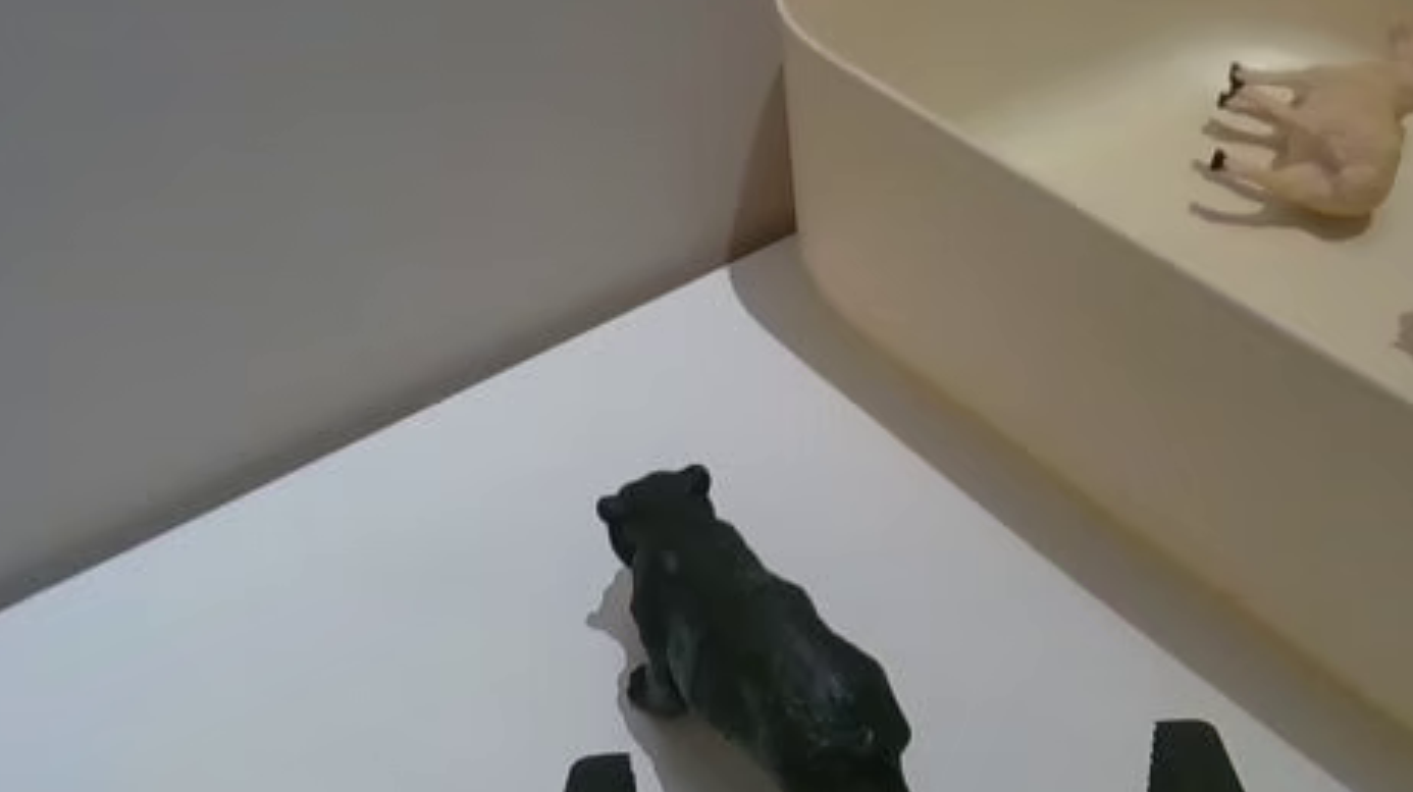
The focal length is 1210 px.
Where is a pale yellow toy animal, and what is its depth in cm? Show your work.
Pixel: (1338, 123)
Edges: (1231, 68), (1401, 136)
Apparent span = √((1401 - 1231)² + (136 - 68)²) = 183 px
Real span ≈ 5.5 cm
Distance from the camera = focal length · real span / apparent span = 1210 · 5.5 / 183 = 36.4 cm
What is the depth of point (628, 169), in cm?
29.4
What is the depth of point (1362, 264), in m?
0.344
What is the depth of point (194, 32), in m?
0.203
